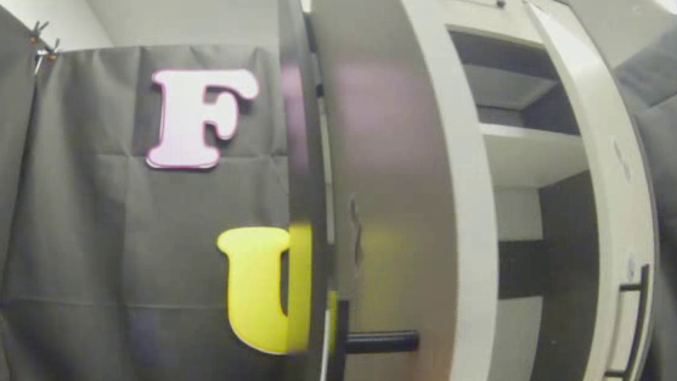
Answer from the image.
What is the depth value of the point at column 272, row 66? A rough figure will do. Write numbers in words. One hundred thirty-two centimetres
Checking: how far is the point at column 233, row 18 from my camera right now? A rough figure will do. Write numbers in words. Two hundred seventy-two centimetres
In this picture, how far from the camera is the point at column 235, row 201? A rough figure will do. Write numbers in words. One hundred two centimetres
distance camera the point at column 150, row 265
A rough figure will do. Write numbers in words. Eighty-eight centimetres
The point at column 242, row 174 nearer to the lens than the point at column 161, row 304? No
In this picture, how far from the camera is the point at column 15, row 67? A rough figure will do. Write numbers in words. Eighty-seven centimetres
